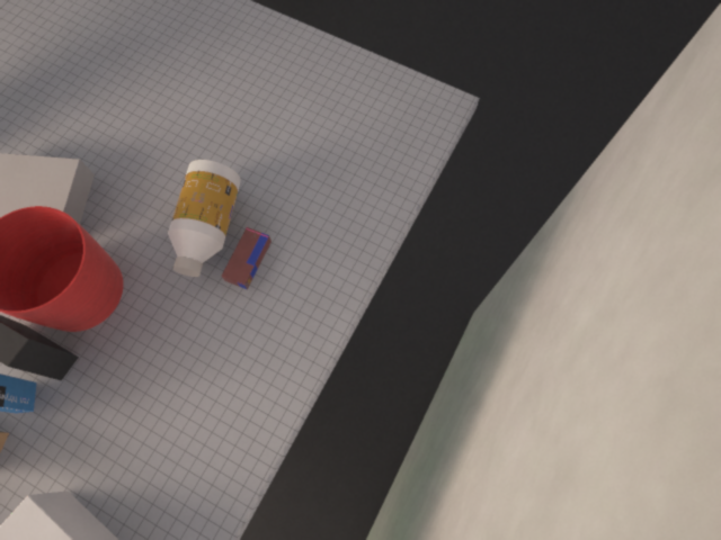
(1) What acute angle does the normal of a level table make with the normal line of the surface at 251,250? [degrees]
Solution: About 0 degrees
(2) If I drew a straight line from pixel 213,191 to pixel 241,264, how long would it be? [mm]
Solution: About 91 mm
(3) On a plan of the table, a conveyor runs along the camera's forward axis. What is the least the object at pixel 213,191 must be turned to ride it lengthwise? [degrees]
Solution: About 8 degrees
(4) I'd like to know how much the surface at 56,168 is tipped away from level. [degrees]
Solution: About 0 degrees
